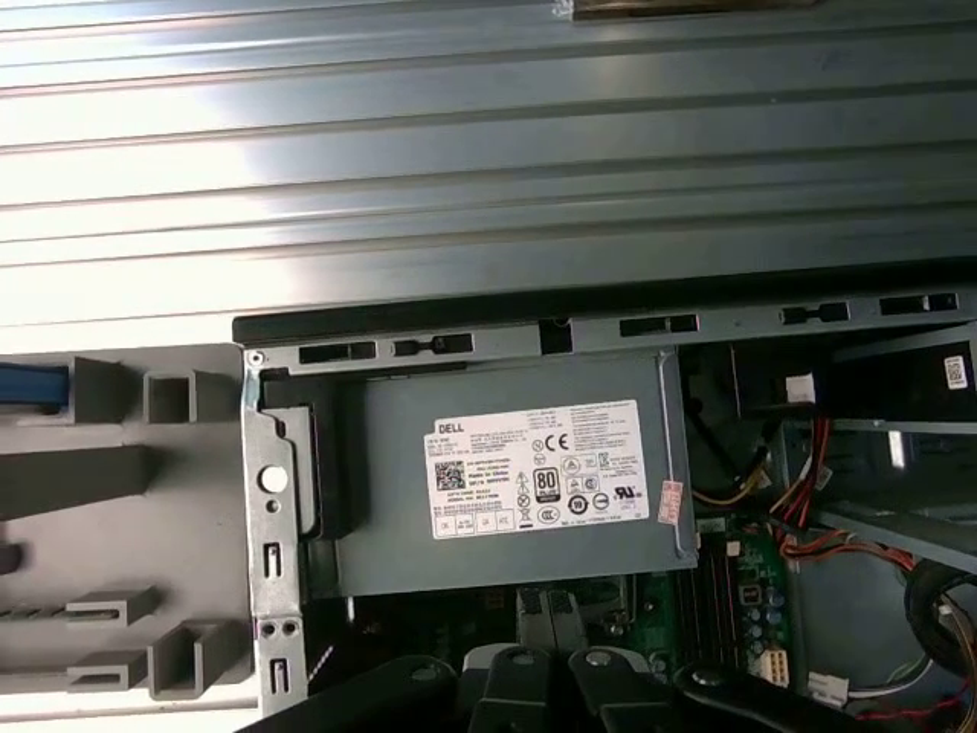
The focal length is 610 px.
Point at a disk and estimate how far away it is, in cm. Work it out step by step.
Location: (31, 384)
Edge pixels: (33, 407), (36, 366)
Size in the image = √((36 − 33)² + (407 − 366)²) = 41 px
Real size ≈ 2.2 cm
Distance = focal length × real size ÷ size in the image = 610 × 2.2 ÷ 41 = 32.7 cm
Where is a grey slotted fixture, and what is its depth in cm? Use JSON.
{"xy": [138, 504], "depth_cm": 36.9}
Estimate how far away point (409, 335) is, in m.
0.209
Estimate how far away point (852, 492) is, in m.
0.351
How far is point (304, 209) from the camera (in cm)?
38.5
